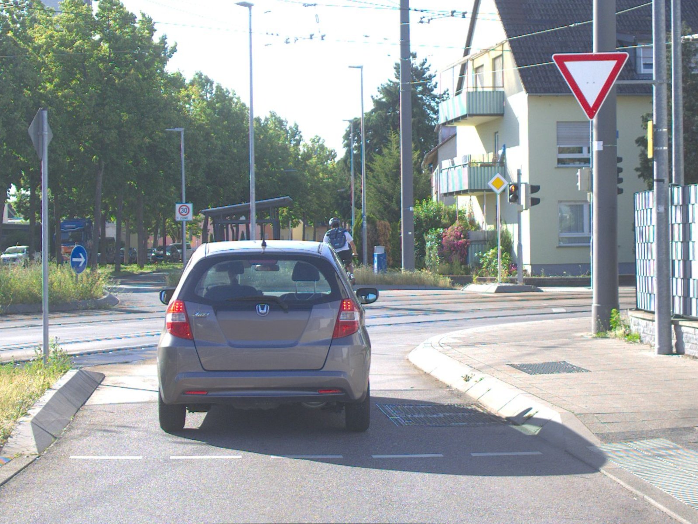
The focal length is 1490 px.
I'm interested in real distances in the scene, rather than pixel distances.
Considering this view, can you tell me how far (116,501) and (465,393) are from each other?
6.76 metres

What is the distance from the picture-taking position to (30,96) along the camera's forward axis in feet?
195

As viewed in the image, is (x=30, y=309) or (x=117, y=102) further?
(x=117, y=102)

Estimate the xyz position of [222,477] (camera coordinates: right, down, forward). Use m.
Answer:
(-0.84, 1.41, 9.85)

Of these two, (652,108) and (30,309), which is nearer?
(30,309)

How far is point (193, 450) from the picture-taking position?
11.1m

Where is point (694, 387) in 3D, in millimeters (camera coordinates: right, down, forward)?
(3108, 1126, 13528)

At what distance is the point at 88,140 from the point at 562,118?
24.3 meters

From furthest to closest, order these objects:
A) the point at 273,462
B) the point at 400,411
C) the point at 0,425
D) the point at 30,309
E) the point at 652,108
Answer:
1. the point at 652,108
2. the point at 30,309
3. the point at 400,411
4. the point at 0,425
5. the point at 273,462

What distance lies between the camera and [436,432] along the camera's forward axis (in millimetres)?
12013

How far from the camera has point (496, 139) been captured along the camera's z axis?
5830cm

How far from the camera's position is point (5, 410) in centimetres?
1233

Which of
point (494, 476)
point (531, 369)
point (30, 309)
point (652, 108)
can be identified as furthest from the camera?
point (652, 108)

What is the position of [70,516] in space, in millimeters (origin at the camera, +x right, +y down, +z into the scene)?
(-1559, 1417, 8351)

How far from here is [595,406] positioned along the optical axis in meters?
12.5

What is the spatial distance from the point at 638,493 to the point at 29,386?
640 centimetres

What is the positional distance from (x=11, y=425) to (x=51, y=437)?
1.37 ft

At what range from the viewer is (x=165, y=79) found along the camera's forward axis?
68.3 metres

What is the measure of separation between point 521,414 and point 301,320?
2.82 meters

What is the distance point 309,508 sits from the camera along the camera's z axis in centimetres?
871

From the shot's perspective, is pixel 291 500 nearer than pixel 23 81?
Yes

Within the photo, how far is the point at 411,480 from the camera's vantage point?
9737mm

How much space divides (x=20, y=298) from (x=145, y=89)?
135 feet
